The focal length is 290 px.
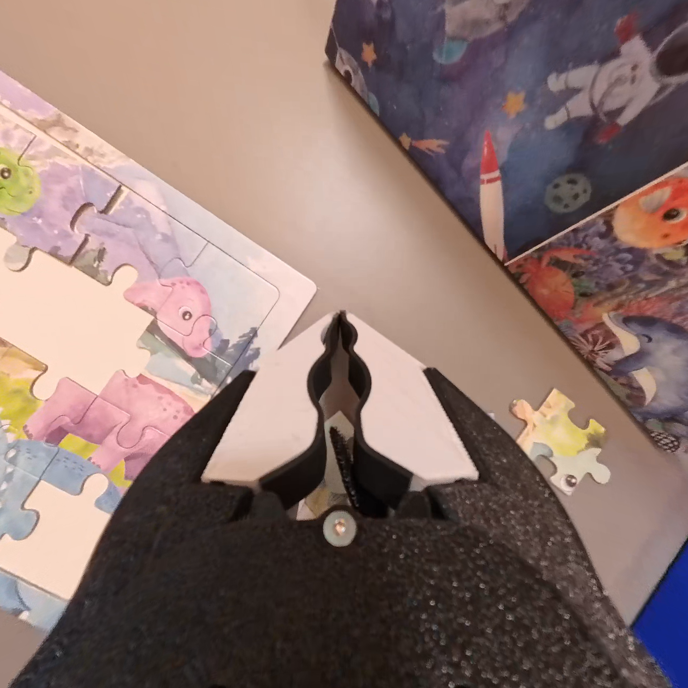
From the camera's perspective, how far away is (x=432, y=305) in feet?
0.536

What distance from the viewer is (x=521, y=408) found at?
6.60 inches

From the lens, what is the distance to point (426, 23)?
0.386 ft

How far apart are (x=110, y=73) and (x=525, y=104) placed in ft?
0.643

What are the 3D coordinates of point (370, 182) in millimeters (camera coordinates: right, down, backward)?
(15, -89, -160)

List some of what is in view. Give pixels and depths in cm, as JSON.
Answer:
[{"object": "dark blue box", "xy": [521, 111], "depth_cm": 11.6}, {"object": "undersea-patterned panel", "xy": [614, 297], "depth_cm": 13.8}]

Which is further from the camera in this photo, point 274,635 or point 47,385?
point 47,385

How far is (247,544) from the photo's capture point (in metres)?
0.049

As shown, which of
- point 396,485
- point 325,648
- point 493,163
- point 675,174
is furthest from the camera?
point 493,163

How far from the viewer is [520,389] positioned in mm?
169

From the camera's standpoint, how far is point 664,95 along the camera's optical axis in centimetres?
9.1

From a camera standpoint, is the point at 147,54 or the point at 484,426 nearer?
the point at 484,426

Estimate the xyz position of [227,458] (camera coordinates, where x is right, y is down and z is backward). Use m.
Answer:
(-0.027, 0.027, -0.068)

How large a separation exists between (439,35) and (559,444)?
211 millimetres

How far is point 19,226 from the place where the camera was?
14.0cm

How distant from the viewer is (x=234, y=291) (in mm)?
152

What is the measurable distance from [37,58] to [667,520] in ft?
1.409
